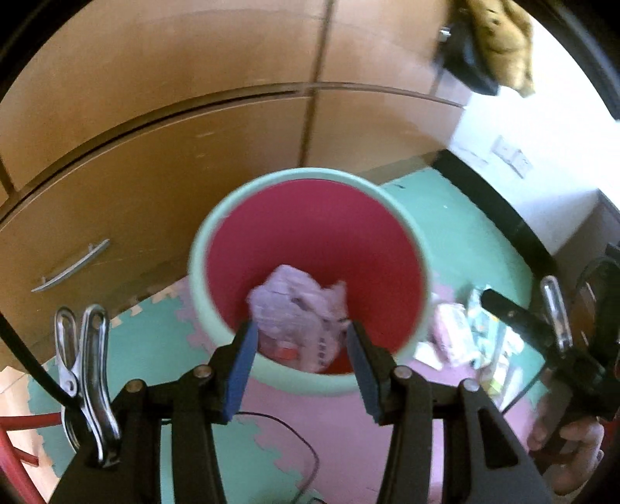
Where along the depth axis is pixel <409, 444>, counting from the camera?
4.3 centimeters

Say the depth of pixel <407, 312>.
24.4 centimeters

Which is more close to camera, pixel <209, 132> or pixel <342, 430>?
pixel <209, 132>

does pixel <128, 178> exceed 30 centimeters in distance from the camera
no

